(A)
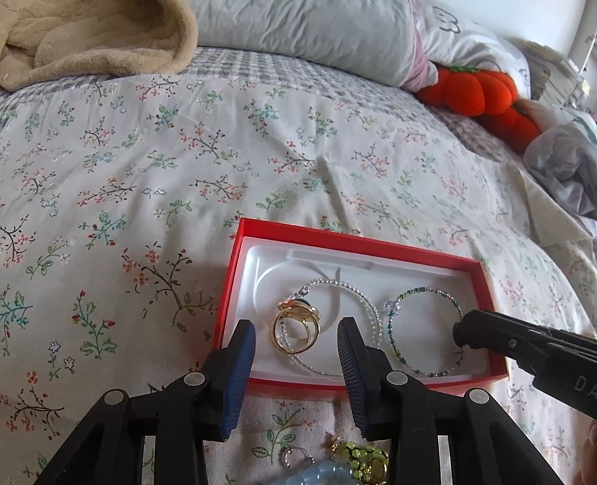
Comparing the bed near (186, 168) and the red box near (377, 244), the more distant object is the bed.
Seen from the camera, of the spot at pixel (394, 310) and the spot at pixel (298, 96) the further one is the spot at pixel (298, 96).
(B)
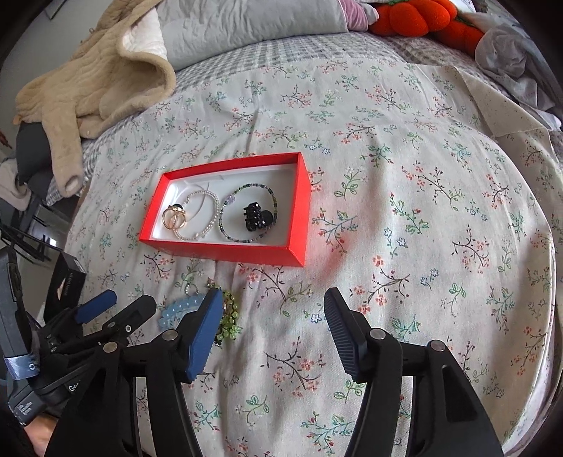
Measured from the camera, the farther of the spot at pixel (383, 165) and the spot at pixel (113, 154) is the spot at pixel (113, 154).
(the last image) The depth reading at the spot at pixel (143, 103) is 39.0 cm.
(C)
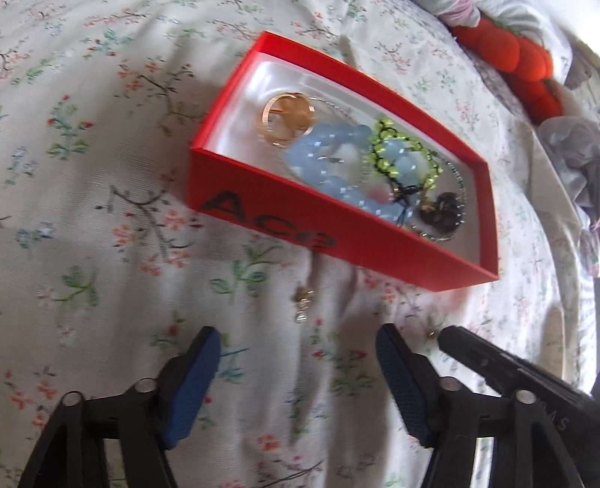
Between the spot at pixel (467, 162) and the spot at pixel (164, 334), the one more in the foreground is the spot at pixel (164, 334).
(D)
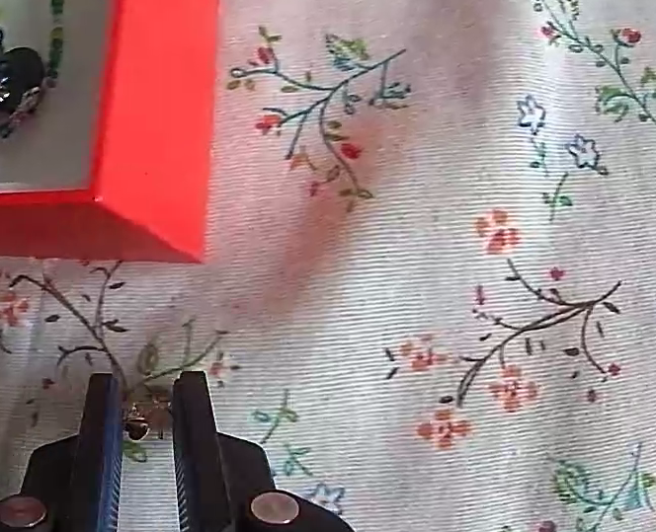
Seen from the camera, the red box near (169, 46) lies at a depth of 11.7 cm.
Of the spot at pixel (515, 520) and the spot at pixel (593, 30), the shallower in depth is the spot at pixel (515, 520).
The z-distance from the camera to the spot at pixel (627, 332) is 13.6 cm.
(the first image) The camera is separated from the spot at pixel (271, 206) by 25.3 cm.
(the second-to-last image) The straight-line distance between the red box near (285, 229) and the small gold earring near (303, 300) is 4.1 cm.
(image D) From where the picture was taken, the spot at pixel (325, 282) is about 13.6 cm away.
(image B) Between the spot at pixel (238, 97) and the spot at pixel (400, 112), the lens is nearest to the spot at pixel (400, 112).
